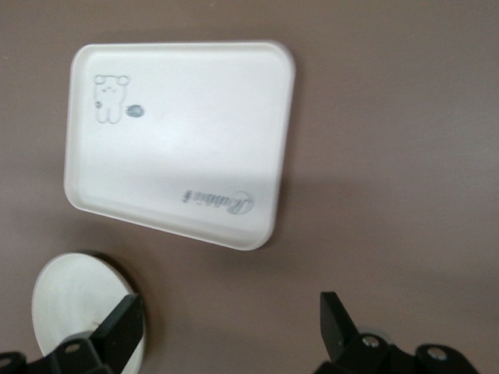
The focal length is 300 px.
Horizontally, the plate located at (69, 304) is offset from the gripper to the left.
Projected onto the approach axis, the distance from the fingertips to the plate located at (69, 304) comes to 10.4 in.
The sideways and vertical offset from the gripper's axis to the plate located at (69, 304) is 10.0 in left and 5.6 in down.
